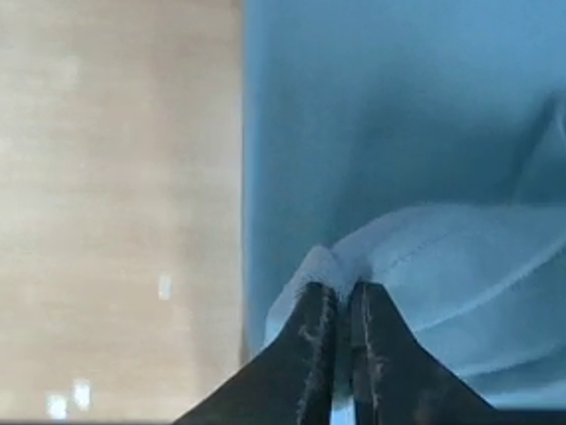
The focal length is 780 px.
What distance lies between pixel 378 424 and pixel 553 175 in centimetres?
14.6

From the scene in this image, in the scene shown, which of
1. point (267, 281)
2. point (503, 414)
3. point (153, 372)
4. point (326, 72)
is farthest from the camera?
point (153, 372)

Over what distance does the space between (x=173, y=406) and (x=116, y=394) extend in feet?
0.063

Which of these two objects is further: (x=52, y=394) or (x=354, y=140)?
(x=52, y=394)

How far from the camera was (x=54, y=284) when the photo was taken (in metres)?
0.244

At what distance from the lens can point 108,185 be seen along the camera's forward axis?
8.95 inches

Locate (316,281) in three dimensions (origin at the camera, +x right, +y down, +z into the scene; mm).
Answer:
(6, 12, 141)

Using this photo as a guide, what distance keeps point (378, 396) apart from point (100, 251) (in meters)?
0.165

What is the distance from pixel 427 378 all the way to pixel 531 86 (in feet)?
0.429

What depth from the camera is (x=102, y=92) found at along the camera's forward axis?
8.41 inches

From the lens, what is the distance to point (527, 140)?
0.677ft

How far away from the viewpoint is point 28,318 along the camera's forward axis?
0.821ft

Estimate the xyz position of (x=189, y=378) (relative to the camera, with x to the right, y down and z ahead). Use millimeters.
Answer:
(-30, 55, 264)

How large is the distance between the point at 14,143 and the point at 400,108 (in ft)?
0.346

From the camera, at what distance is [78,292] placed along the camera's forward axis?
0.246m

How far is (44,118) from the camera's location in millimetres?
217

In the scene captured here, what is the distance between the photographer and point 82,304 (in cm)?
24.8

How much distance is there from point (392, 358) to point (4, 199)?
0.528 feet

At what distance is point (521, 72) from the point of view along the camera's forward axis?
0.200 meters

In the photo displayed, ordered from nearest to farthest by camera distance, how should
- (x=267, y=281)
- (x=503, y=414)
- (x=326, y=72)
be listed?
(x=503, y=414) → (x=326, y=72) → (x=267, y=281)

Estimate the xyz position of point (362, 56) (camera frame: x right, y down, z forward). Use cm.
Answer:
(2.1, -4.1, 20.1)

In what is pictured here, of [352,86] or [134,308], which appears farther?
[134,308]

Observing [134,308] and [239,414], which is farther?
[134,308]
